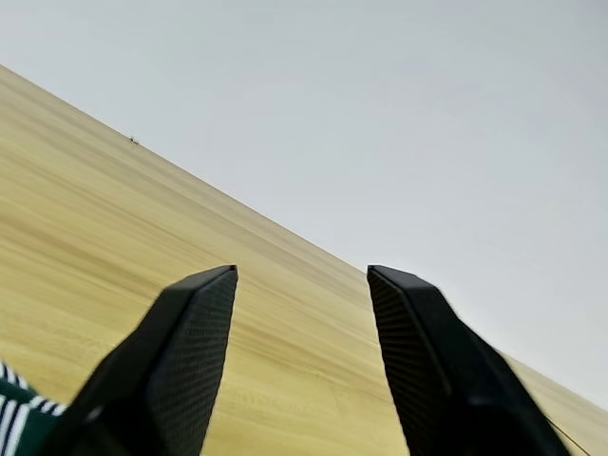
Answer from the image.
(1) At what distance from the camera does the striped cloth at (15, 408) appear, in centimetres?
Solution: 10 centimetres.
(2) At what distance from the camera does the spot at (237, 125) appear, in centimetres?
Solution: 64 centimetres.
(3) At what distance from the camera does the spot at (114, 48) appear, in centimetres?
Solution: 57 centimetres.
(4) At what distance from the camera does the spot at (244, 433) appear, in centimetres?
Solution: 16 centimetres.
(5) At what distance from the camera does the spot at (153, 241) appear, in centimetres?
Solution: 29 centimetres.
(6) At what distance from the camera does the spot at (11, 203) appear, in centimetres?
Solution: 22 centimetres.
